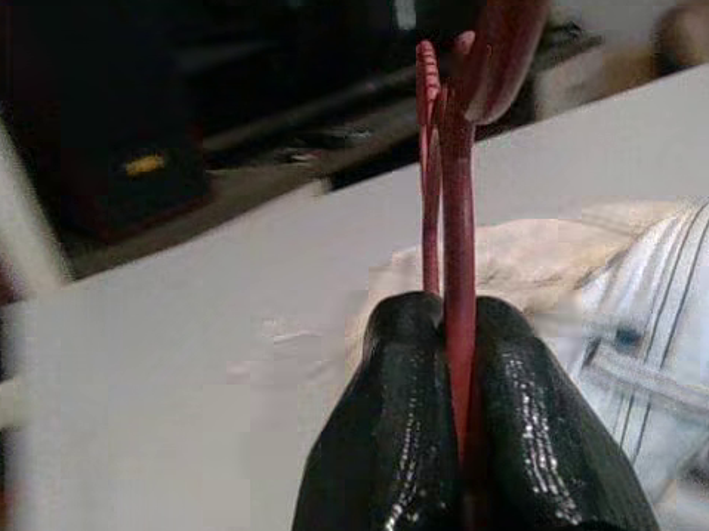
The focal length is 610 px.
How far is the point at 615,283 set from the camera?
0.20m

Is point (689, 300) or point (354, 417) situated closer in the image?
point (354, 417)

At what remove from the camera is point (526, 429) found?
6.2 centimetres

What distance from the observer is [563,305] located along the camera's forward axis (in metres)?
0.20

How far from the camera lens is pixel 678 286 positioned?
0.644ft

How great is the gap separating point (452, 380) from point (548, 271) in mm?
276

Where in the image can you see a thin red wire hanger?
(458, 193)

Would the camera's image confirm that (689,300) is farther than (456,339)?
Yes

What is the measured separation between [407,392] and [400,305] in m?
0.02

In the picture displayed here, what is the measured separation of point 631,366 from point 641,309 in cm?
2.0

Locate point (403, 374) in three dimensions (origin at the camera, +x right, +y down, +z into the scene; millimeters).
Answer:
(6, 13, 69)

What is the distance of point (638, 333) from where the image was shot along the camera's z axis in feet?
0.63

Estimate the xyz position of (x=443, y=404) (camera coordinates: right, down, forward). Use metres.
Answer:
(0.010, 0.016, 0.067)

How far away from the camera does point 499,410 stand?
65 millimetres

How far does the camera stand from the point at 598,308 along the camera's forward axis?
20.0 cm

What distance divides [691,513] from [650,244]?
9.2cm

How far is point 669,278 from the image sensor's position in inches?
7.83
